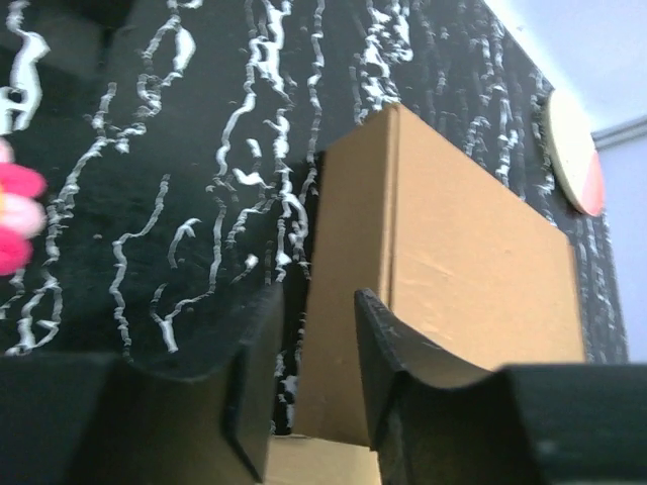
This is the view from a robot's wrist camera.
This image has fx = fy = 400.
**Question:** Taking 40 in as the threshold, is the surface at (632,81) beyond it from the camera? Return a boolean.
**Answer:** False

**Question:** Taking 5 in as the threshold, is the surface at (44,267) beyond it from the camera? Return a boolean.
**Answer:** True

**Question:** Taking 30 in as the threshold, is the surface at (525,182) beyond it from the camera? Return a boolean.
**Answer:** False

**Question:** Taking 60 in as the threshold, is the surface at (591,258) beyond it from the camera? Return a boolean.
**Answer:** False

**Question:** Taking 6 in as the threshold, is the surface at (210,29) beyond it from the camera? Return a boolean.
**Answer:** True

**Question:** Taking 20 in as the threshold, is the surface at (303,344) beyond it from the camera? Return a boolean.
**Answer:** False

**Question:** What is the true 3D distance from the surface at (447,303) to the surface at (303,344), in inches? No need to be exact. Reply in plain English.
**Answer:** The real-world distance between the surface at (447,303) and the surface at (303,344) is approximately 3 in.

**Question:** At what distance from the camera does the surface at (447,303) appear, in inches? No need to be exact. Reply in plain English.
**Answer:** The depth of the surface at (447,303) is 9 in.

